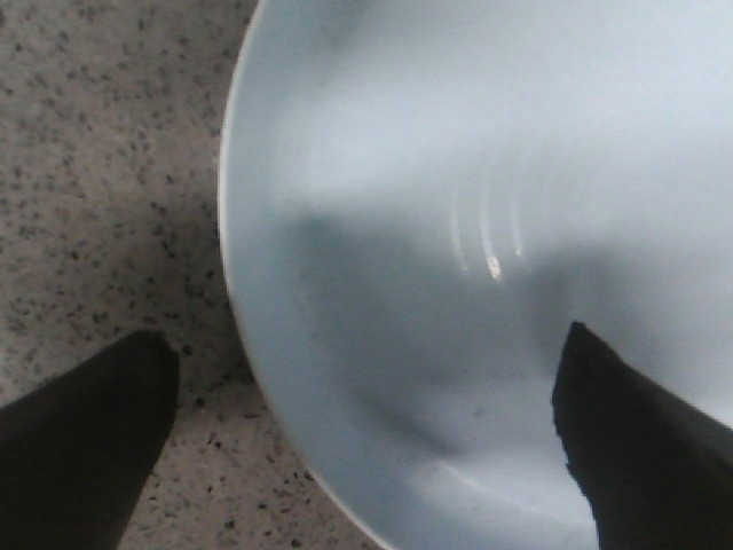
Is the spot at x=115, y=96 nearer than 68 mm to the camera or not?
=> No.
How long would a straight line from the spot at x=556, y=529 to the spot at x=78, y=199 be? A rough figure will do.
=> 135 mm.
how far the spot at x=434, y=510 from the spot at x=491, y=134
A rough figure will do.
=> 84 mm.
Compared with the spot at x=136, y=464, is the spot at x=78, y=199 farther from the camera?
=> Yes.
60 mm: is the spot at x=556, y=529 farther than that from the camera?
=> Yes.
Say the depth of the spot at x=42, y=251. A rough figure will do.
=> 136 mm.
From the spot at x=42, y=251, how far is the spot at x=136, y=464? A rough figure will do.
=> 69 mm.
